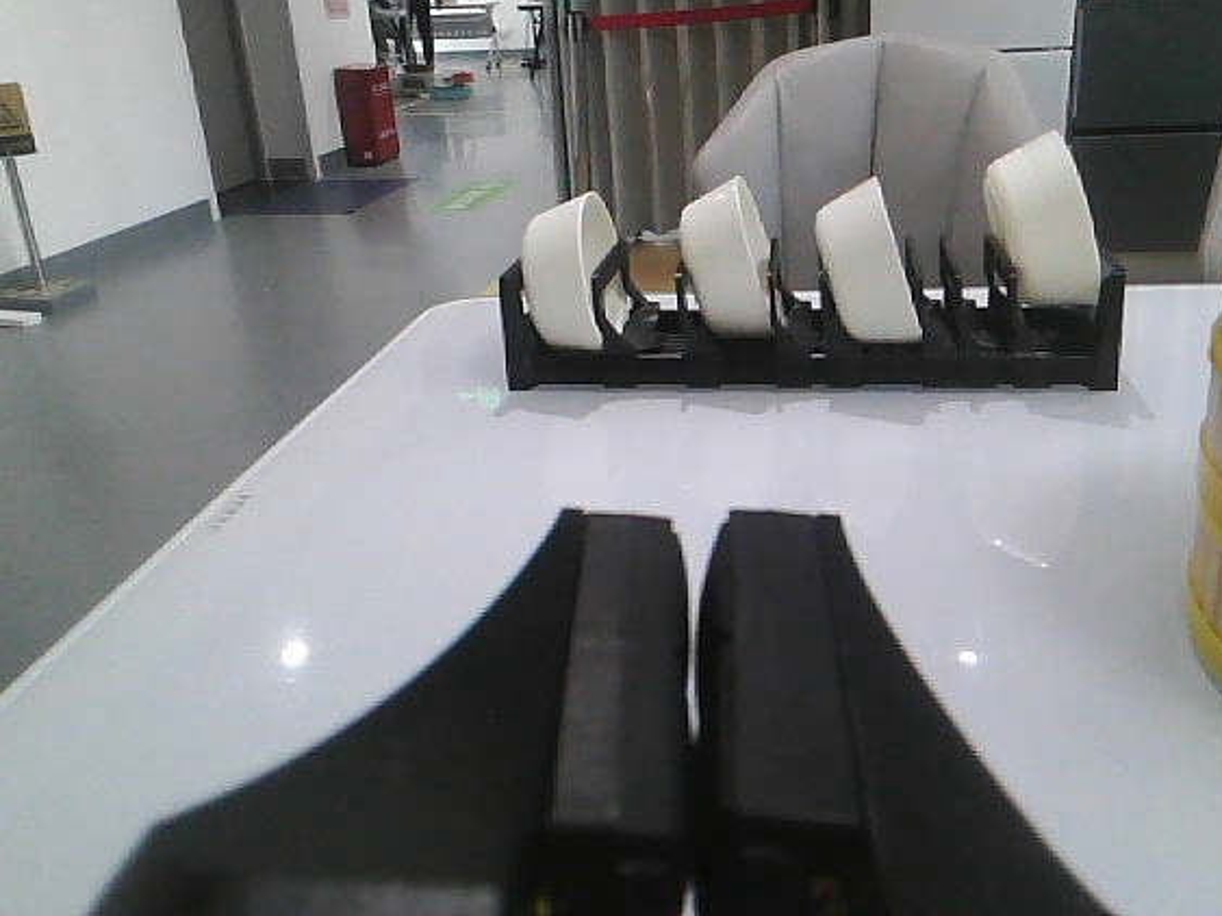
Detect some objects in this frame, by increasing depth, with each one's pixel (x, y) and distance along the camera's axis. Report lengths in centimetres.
1. white cup: [1034, 196], 66.6 cm
2. white cup: [860, 257], 67.4 cm
3. white cup: [726, 244], 69.8 cm
4. white cup: [563, 244], 70.7 cm
5. black dish rack: [995, 341], 71.1 cm
6. gray chair: [927, 118], 150.4 cm

